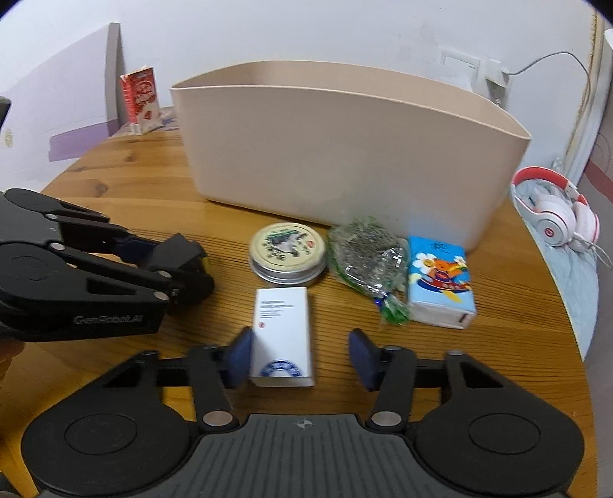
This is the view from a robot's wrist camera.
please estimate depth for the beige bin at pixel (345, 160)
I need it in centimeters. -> 18.2
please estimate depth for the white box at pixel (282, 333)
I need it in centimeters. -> 15.8
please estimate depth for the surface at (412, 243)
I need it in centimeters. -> 20.5
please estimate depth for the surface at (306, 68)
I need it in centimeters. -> 30.5
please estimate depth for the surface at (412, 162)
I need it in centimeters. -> 16.7
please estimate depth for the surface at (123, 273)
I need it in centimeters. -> 11.8
